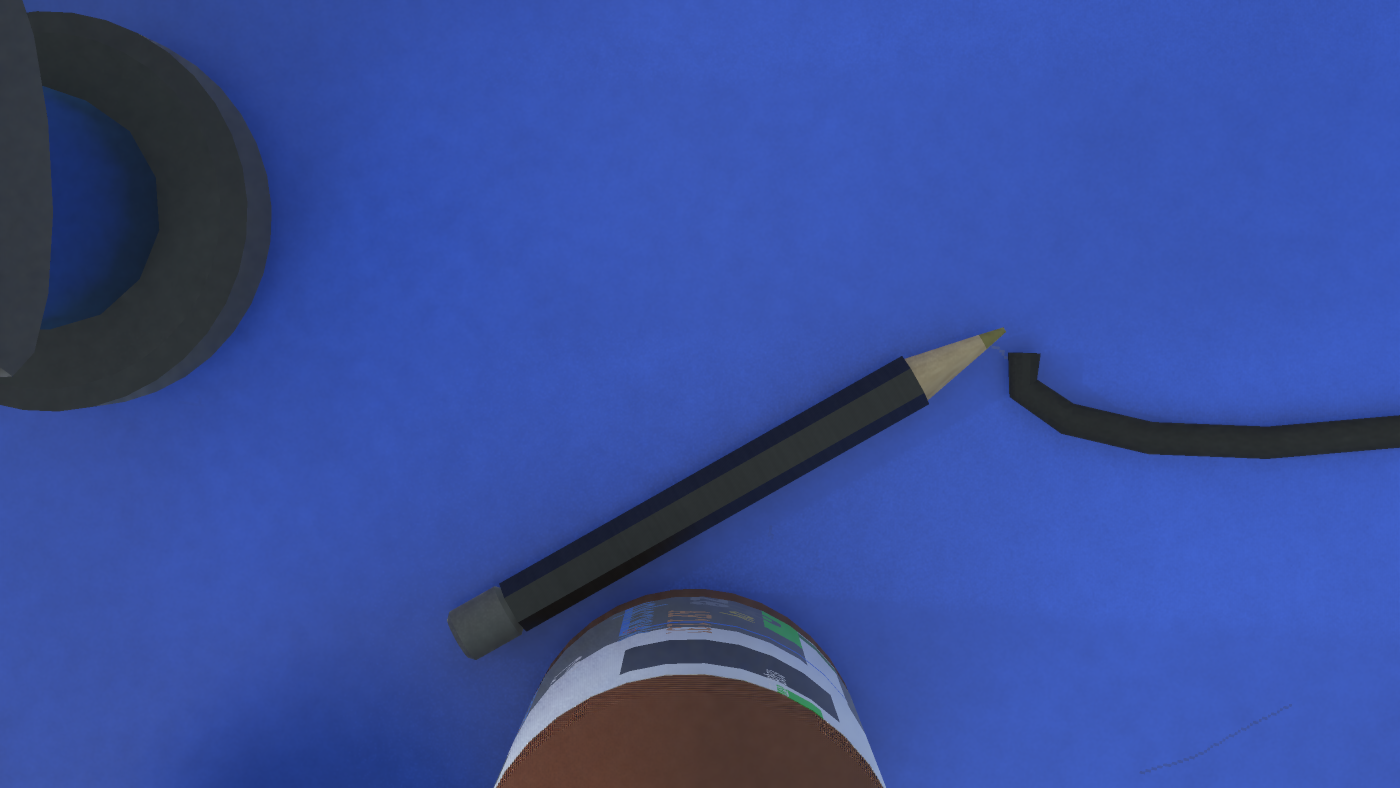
[request] Looking at this photo, what's the depth of the pencil at column 709, row 496, in cm? Round it.
[reply] From the viewpoint of this photo, the pencil at column 709, row 496 is 50 cm away.
[request] Would you say pixel column 526, row 592 sits under 84 cm away from the camera? Return a boolean.
[reply] True
[request] Which is at less depth: pixel column 507, row 207 or pixel column 39, row 275?
[reply] The nearer to the camera, of pixel column 507, row 207 and pixel column 39, row 275, is pixel column 39, row 275.
